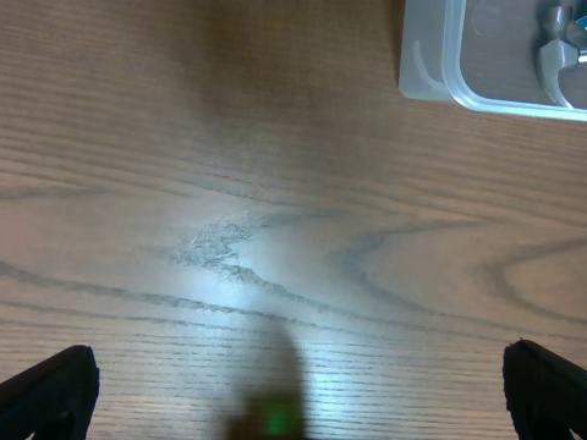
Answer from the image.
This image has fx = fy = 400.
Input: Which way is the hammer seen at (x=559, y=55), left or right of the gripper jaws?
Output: Right.
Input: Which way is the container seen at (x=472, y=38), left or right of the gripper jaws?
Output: Right.
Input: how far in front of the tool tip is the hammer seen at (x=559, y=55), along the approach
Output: 21.1 cm.
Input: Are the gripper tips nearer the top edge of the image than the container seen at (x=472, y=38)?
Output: No.
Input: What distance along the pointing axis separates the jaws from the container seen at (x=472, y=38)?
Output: 20.8 cm.
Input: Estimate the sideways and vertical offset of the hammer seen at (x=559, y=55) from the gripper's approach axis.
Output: 16.3 cm to the right / 5.6 cm up.
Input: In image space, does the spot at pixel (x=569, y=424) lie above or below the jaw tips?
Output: Below.
